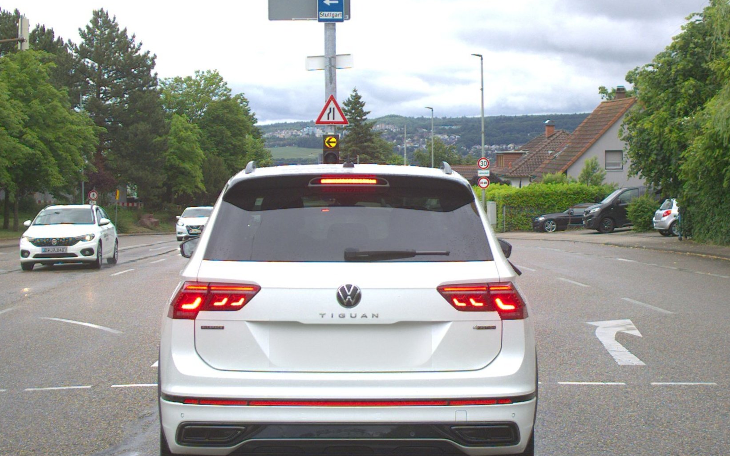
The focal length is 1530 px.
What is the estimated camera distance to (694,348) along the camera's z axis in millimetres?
15238

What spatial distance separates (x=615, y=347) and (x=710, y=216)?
34375 millimetres

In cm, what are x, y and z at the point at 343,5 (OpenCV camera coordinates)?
(-51, -534, 3672)

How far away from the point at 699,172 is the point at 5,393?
35387 millimetres

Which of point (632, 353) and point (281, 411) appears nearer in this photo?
point (281, 411)

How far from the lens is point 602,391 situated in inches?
466

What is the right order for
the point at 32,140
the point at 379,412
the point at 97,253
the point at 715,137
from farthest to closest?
the point at 32,140, the point at 715,137, the point at 97,253, the point at 379,412

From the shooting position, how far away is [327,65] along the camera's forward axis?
3699cm

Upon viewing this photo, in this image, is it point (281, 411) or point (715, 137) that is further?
point (715, 137)

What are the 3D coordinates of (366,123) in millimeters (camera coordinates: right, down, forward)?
(33, -2513, 36708)

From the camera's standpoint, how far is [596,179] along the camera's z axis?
77.2 metres

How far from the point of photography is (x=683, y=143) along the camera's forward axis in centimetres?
4863

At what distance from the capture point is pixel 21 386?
491 inches

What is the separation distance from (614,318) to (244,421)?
1250 centimetres

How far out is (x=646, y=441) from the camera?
9478mm

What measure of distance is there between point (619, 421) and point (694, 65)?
39846 millimetres

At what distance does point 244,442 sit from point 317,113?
30247mm

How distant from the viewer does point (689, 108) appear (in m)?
48.6

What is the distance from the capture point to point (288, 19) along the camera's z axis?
122 ft

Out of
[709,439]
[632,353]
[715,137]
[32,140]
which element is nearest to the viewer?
[709,439]

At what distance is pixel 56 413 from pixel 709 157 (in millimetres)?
34981

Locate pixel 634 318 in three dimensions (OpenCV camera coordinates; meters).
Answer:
(3.31, 1.10, 18.69)

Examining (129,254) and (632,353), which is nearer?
(632,353)
